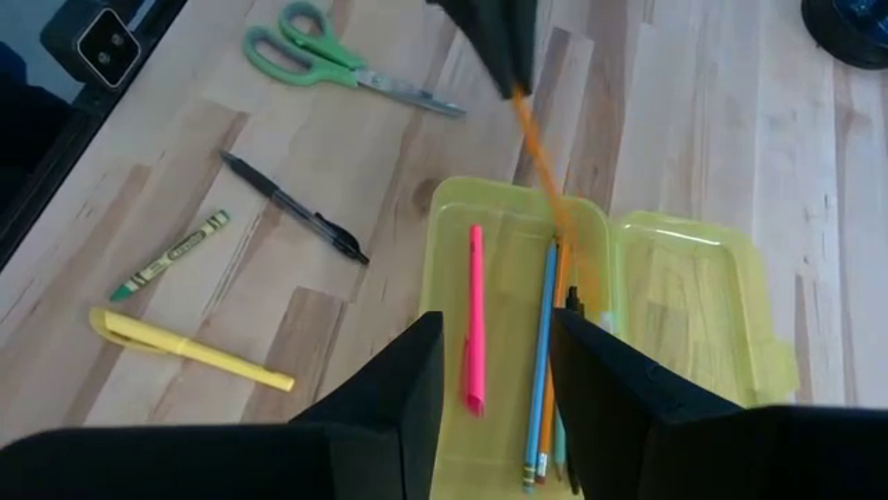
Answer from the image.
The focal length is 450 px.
Question: Is the green crayon in the direction the gripper goes when it moves left in the camera image?
Answer: yes

Question: Would pulling the green crayon to the right bring it closer to the centre of the photo?
Answer: yes

